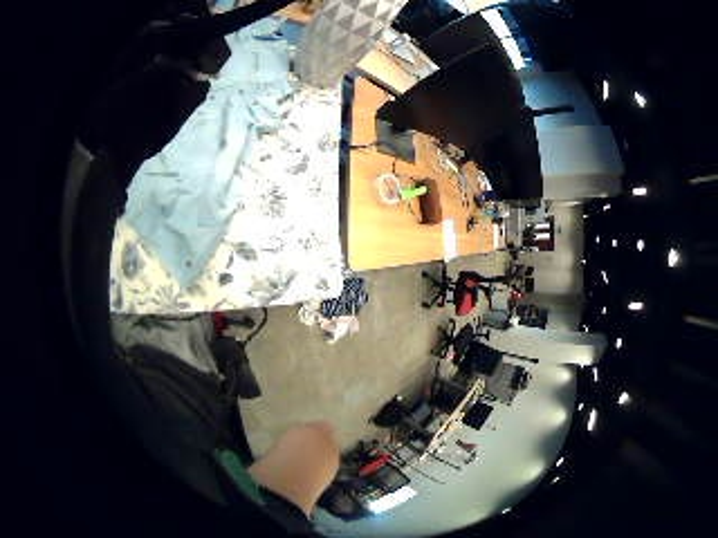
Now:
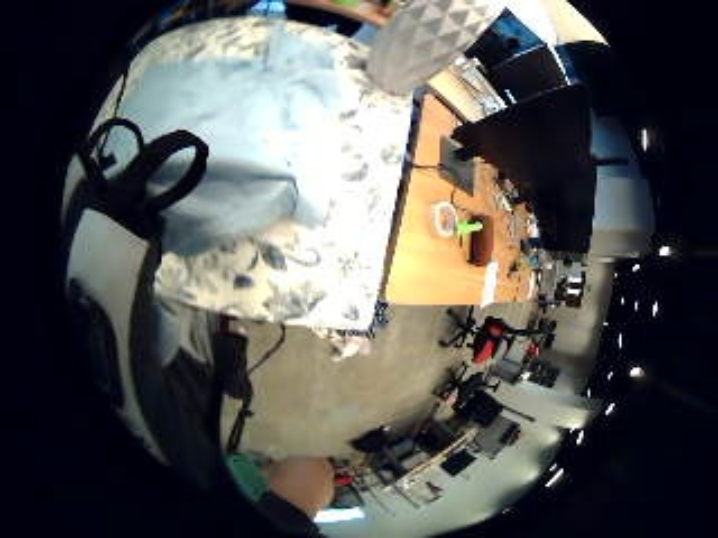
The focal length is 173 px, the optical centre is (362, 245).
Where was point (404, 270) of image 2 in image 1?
[361, 240]
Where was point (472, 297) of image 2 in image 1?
[432, 253]
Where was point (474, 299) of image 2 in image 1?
[435, 255]
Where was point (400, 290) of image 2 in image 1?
[361, 258]
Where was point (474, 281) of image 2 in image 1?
[431, 239]
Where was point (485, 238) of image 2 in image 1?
[432, 199]
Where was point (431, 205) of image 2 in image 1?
[374, 178]
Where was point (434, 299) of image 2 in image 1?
[395, 261]
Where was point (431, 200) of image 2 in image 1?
[374, 174]
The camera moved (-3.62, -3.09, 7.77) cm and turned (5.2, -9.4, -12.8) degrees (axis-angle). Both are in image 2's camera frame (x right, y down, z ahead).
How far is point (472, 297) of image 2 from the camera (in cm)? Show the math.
In image 1: (432, 253)
Lens distortion: too large to triangulate
Depth by eye ≈ 65.5 cm
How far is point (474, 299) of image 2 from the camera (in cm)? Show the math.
In image 1: (435, 255)
Lens distortion: too large to triangulate
Depth by eye ≈ 66.2 cm
